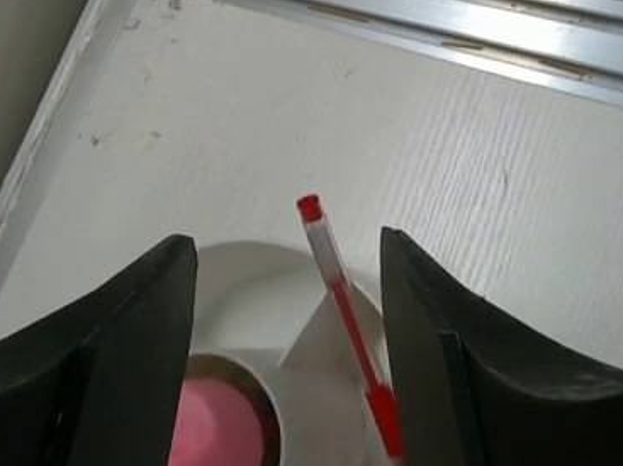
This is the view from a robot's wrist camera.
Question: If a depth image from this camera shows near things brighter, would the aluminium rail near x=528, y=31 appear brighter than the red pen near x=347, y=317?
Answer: no

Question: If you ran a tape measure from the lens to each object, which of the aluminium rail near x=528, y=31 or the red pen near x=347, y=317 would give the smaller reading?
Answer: the red pen

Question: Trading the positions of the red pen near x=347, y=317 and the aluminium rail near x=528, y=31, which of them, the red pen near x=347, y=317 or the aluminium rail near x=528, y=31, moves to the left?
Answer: the aluminium rail

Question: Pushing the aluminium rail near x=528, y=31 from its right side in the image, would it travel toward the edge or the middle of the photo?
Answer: the middle

